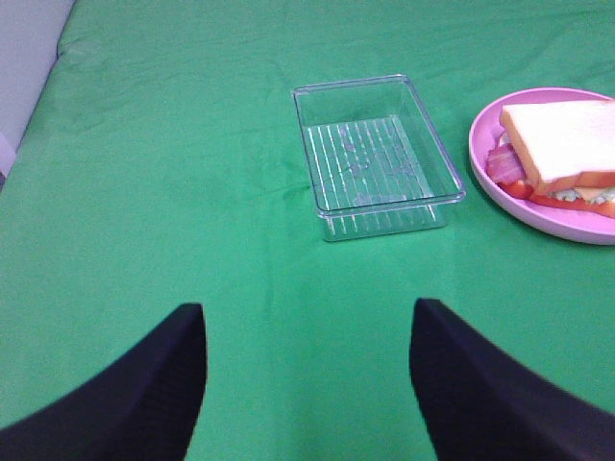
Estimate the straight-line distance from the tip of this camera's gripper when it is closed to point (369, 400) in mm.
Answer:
262

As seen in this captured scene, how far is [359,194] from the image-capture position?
1.589 feet

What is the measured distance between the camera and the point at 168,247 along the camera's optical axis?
0.451 metres

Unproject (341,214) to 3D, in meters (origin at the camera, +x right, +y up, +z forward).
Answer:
(0.031, -0.004, 0.412)

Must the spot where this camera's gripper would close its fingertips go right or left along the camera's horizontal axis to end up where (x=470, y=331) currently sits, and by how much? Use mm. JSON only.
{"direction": "right", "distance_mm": 34}

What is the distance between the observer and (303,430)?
341 millimetres

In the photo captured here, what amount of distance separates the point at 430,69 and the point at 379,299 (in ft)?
1.172

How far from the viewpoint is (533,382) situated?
0.080 meters

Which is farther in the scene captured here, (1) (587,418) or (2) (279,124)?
(2) (279,124)

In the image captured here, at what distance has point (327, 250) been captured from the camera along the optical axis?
0.443m

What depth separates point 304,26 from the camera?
2.342 ft

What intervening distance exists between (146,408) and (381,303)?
34.2 centimetres

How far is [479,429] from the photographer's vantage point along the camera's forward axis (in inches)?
3.19

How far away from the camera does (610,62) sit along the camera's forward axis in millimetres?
628

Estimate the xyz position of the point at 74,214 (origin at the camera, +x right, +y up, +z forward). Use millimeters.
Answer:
(-233, -5, 481)

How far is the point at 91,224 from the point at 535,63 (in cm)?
57.7

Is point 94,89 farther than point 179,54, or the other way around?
point 179,54

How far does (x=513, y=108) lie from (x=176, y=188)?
0.357 meters

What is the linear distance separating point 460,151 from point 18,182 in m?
0.480

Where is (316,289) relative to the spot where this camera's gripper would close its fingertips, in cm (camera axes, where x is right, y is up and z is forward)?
(1.0, -3.8, 29.5)

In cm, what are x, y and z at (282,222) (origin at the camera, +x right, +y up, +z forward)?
(-2.2, -1.3, 46.6)

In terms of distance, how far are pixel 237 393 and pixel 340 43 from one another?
50.3 centimetres

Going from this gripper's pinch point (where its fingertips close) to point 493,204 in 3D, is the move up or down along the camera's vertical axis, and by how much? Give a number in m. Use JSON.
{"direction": "up", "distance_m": 0.037}

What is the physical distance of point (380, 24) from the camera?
710mm

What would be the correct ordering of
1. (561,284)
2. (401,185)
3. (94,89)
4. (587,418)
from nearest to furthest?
(587,418)
(561,284)
(401,185)
(94,89)

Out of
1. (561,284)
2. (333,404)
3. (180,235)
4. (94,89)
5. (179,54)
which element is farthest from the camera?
(179,54)
